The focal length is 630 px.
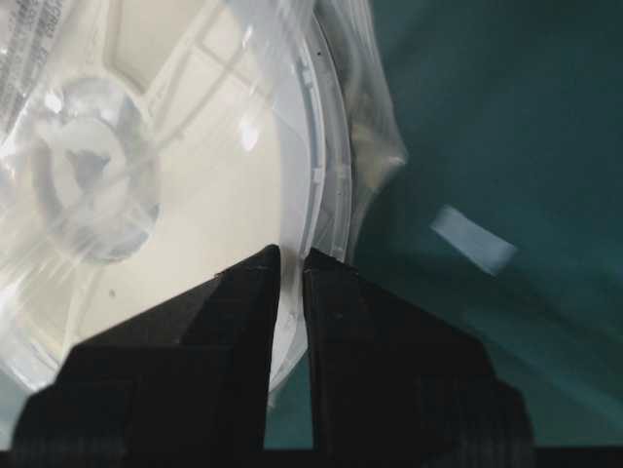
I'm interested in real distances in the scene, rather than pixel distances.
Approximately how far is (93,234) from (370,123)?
0.328 ft

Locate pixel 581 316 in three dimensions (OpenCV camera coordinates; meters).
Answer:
(0.058, 0.016, 0.134)

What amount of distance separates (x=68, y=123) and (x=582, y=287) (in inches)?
6.21

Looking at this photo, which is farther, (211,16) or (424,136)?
(211,16)

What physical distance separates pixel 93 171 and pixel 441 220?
11.4 centimetres

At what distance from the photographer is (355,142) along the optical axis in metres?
0.156

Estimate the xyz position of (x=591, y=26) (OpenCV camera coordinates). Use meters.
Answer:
(0.055, -0.042, 0.123)

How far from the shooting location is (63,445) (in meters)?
0.081

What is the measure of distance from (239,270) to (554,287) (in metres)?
0.067

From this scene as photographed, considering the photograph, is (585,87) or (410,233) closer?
(585,87)

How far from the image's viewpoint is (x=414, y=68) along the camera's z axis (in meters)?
0.141

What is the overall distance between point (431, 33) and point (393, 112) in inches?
0.75

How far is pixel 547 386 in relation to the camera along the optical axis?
14.1cm

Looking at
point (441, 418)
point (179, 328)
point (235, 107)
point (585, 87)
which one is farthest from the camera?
point (235, 107)

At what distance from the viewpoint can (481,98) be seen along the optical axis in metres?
0.135

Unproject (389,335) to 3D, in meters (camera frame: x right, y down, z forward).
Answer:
(0.012, 0.013, 0.090)

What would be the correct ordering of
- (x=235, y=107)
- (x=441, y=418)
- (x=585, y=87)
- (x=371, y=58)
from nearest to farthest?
(x=441, y=418)
(x=585, y=87)
(x=371, y=58)
(x=235, y=107)

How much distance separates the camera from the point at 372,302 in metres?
0.106

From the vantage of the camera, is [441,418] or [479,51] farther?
[479,51]

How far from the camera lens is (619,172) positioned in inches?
4.93

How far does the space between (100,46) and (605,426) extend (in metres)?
0.167

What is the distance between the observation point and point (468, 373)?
0.256 feet

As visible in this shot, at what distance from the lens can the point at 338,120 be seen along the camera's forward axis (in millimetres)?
154
